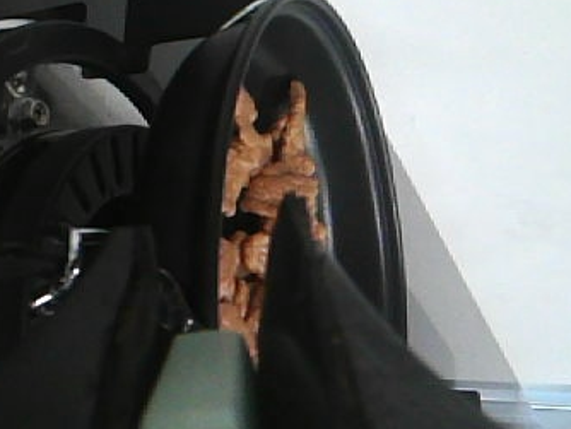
By what amount is the surface at 532,373 deeper than the surface at 57,93? 963mm.
please estimate depth for the surface at 77,356 82mm.
Say which is nearer to the lens: the surface at 525,139 or the surface at 137,221. The surface at 137,221.
What's the camera depth reading for the surface at 243,301? 222mm.
What is the depth value of the surface at 243,35? 210mm.
What's the straight distance from the surface at 243,35 over to the surface at 532,373? 1095mm.
